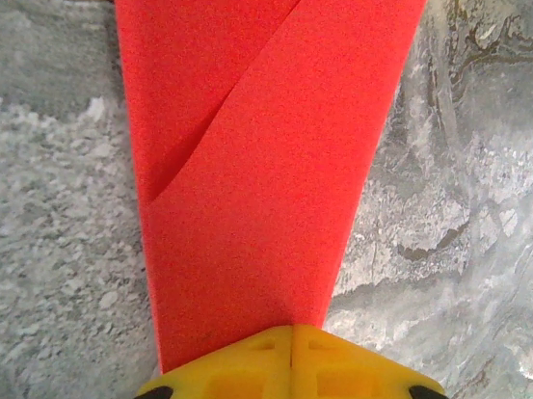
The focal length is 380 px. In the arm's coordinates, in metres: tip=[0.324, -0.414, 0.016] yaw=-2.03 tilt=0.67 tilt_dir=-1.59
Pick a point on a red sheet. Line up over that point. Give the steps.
Red sheet: at (261, 82)
Going straight down, the gripper lands at: (284, 345)
Error right in the image ≈ -0.010 m
Error up in the image ≈ 0.061 m
Image right, in the arm's axes = (cos(yaw), sin(yaw)) = (cos(-2.03), sin(-2.03)) = (-0.443, -0.896)
Image up, in the arm's axes = (-sin(yaw), cos(yaw)) = (0.896, -0.443)
Move = error right × image right + error up × image up = -0.010 × (-0.443, -0.896) + 0.061 × (0.896, -0.443) = (0.059, -0.018) m
Goal = tip + move = (0.324, -0.414) + (0.059, -0.018) = (0.383, -0.432) m
Distance to move = √(0.059² + (-0.018)²) = 0.062 m
Lined up already (within 0.02 m)? 0.062 ≥ 0.02, so no
